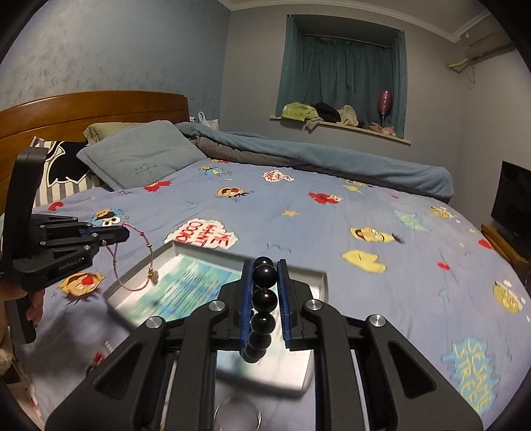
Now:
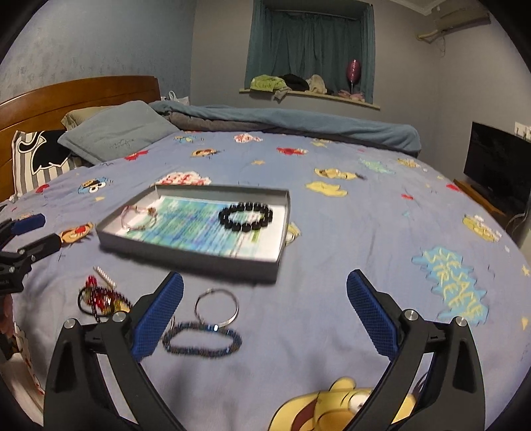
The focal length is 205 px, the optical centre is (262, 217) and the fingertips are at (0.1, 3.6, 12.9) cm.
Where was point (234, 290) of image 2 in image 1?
[257, 403]
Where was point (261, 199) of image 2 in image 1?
[293, 277]
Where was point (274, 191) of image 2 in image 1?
[309, 271]
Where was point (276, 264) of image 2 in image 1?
[301, 391]
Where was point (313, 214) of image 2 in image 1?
[350, 298]
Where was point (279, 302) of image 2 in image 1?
[304, 422]
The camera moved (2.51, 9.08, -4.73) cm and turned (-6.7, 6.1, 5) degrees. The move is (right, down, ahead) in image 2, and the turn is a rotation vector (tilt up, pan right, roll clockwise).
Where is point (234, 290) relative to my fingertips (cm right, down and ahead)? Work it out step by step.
Same point in image 1: (257, 403)
Lens distortion: too large to triangulate
Depth ~ 21.1 cm
Right of the camera ~ -3.1 cm
Down from the camera ~ 8.0 cm
From the fingertips = (right, down, depth) - fingertips = (-3.1, 8.0, 21.1) - (0.1, 3.6, 12.9) = (-3.2, 4.4, 8.2) cm
Between the fingers? no
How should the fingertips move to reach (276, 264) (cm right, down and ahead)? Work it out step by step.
Same point in image 1: (301, 391)
Lens distortion: too large to triangulate
Depth ~ 20.3 cm
Right of the camera = (x - centre x) * depth / focal length = (276 - 262) * 20.3 / 205 = 1.4 cm
Down from the camera = (y - centre y) * depth / focal length = (264 - 217) * 20.3 / 205 = 4.7 cm
From the fingertips = (right, down, depth) - fingertips = (1.4, 4.7, 20.3) - (0.1, 3.6, 12.9) = (1.3, 1.1, 7.4) cm
Between the fingers? no
